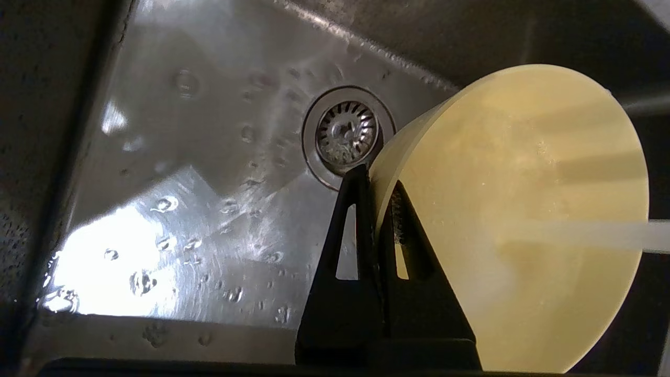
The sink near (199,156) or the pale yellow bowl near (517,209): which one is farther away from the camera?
The sink.
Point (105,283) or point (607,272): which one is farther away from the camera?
Point (105,283).
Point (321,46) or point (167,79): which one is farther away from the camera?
Point (321,46).
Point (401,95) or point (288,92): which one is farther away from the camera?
Point (401,95).
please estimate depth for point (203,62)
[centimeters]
28.4cm.
